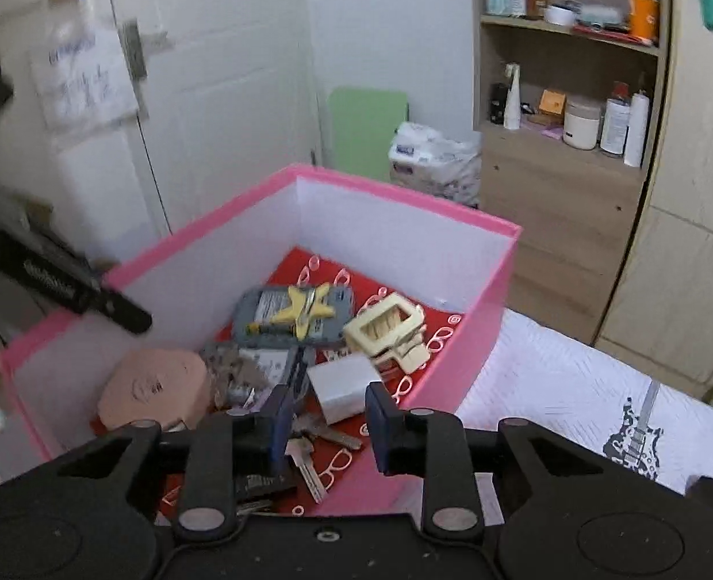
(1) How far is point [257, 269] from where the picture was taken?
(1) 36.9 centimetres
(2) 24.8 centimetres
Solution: 1
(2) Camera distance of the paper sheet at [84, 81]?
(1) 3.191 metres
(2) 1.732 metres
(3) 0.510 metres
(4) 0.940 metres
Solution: 4
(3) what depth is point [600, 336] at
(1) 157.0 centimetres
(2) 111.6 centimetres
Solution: 2
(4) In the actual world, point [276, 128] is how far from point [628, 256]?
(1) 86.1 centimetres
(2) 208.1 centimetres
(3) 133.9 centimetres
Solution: 3
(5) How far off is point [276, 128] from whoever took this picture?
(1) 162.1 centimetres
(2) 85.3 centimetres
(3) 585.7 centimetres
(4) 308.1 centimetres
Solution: 1
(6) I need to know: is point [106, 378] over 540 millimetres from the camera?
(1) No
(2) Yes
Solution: 1
